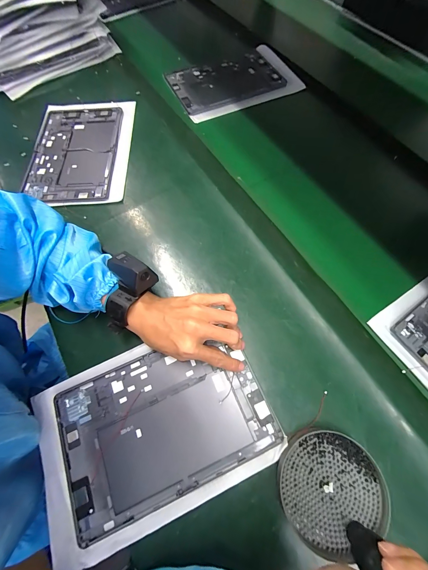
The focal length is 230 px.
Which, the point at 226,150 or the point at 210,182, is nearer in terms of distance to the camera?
the point at 210,182

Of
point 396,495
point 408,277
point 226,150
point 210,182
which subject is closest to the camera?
point 396,495

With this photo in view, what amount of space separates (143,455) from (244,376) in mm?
157

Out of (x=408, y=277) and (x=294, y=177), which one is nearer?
(x=408, y=277)

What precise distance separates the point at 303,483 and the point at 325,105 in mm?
713

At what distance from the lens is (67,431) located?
29.6cm

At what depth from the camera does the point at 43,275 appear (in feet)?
1.078

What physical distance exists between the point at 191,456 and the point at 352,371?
0.233 metres

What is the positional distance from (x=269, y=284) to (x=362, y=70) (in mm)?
695

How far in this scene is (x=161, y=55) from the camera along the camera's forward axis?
624 mm

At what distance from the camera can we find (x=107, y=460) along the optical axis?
0.282 meters

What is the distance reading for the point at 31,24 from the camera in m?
0.506

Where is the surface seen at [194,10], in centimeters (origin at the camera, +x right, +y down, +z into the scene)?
(-6.2, -87.3, 73.2)

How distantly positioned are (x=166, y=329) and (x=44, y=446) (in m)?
0.216

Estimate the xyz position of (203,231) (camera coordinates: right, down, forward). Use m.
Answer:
(-0.019, -0.093, 0.398)

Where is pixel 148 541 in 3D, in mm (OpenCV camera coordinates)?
(-73, 287, 258)

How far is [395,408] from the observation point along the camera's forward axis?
0.290 meters

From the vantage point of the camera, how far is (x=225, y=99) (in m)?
0.526

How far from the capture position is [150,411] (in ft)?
0.987

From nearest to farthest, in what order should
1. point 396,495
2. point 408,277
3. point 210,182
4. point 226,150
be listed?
point 396,495
point 408,277
point 210,182
point 226,150

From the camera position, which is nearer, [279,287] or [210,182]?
[279,287]

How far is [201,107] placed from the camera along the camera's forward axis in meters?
0.520

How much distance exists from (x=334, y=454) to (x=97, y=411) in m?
0.298
